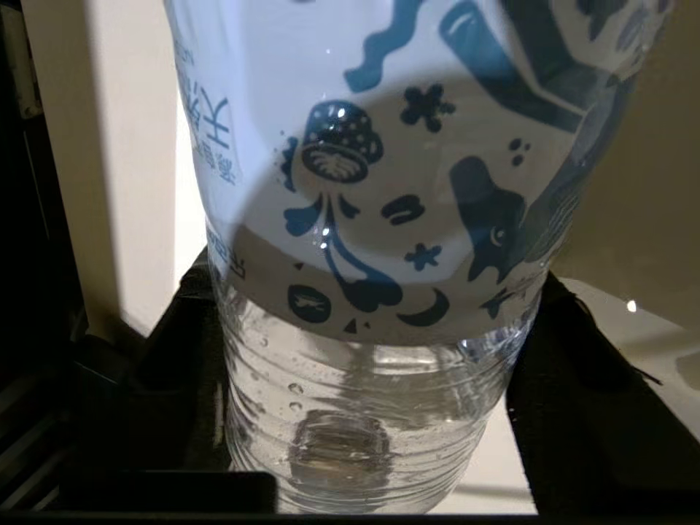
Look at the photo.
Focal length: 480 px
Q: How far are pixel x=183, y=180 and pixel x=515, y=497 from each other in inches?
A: 7.2
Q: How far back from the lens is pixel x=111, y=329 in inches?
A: 10.1
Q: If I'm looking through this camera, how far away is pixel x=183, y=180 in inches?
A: 6.9
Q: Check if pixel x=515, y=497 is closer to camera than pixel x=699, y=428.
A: Nope
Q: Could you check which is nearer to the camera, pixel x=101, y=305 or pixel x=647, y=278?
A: pixel x=647, y=278
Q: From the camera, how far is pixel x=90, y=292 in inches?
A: 9.6
